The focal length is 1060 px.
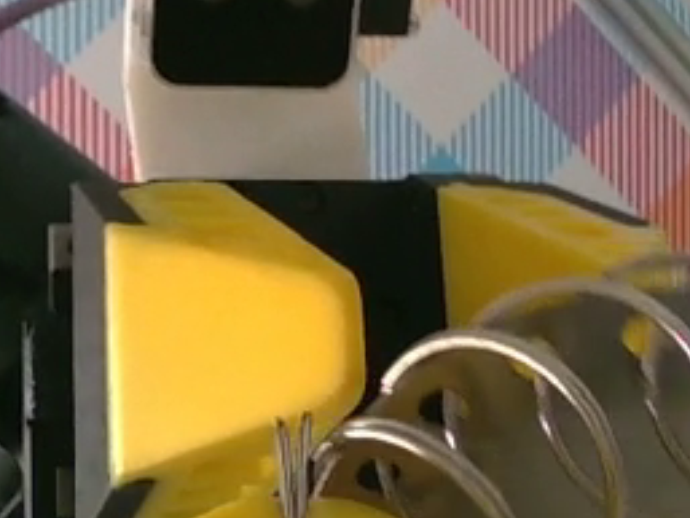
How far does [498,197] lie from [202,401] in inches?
3.19

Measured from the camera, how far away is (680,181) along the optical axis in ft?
3.111

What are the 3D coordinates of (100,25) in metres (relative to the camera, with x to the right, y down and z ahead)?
(-0.190, -0.182, 0.799)

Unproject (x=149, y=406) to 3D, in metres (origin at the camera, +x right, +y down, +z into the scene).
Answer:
(-0.024, 0.018, 0.130)

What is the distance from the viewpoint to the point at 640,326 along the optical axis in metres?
0.143

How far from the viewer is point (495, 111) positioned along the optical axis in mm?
893

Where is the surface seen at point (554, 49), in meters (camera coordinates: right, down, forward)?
(0.178, -0.180, 0.902)

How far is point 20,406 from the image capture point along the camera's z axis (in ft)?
0.933

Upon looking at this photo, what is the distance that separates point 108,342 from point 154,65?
8.4 cm

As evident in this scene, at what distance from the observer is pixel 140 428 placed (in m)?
0.130

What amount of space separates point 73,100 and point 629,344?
2.333ft

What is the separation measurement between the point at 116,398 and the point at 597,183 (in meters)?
0.835

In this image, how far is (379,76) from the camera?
33.97 inches

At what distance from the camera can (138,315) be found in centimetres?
13.2

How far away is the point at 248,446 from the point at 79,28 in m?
0.723

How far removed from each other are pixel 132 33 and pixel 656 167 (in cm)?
80.4

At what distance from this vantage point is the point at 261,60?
0.208 metres

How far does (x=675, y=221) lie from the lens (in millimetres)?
950
